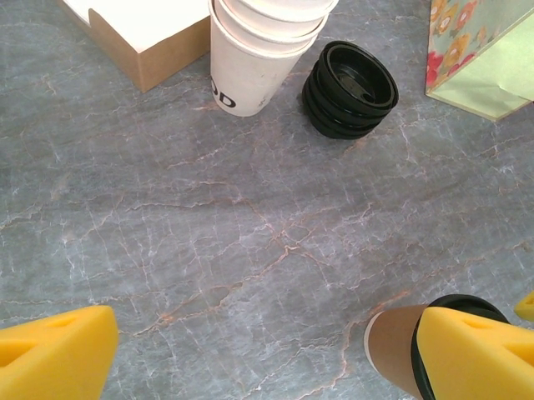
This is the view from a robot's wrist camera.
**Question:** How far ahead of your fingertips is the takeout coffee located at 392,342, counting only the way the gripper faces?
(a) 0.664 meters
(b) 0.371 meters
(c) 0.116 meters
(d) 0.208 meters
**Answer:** c

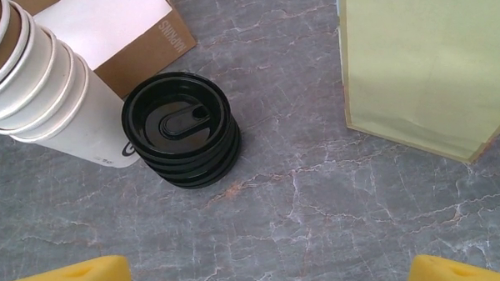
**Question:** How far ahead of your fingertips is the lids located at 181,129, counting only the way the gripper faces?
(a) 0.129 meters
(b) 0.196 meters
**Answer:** b

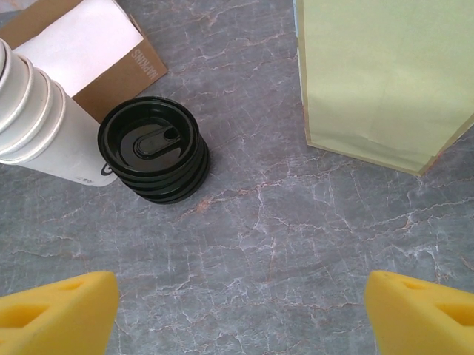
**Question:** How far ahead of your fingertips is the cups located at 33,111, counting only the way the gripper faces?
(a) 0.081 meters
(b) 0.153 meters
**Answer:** b

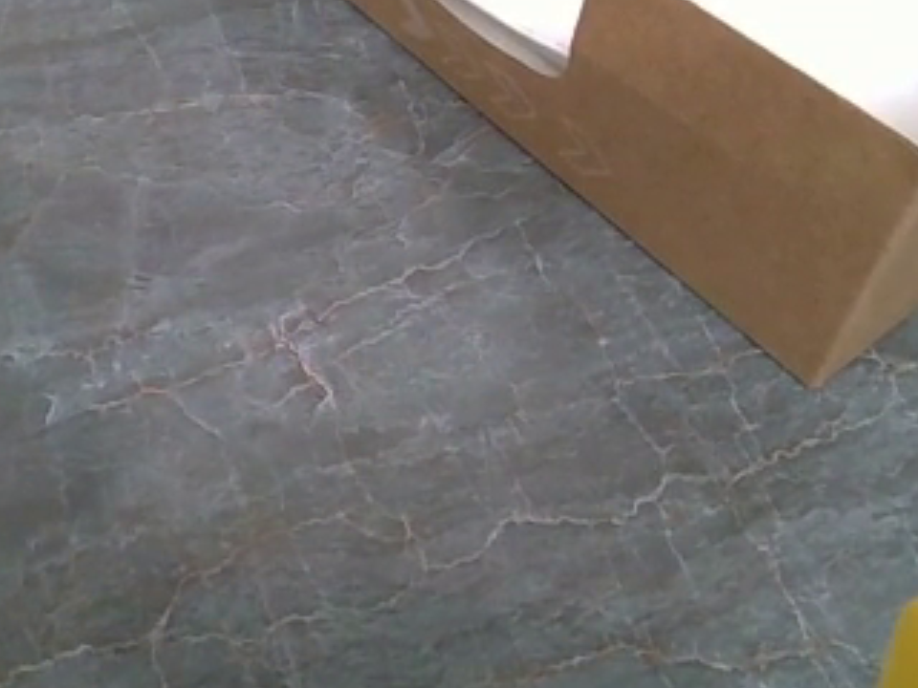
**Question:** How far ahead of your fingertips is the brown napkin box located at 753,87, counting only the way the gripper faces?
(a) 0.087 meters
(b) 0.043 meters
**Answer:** a

